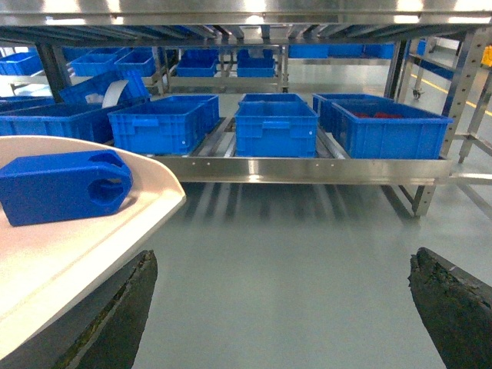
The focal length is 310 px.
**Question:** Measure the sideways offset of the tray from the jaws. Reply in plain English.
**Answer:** I need to move sideways to line up with the tray, and the move is 15.1 cm left.

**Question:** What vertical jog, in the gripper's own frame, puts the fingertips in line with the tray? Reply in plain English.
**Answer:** In the wrist camera image, the vertical offset of the tray from the gripper's pointing line is 8.4 cm down.

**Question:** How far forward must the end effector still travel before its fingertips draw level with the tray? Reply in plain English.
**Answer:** Along where the gripper points, the separation between its tips and the tray is 8.4 cm.

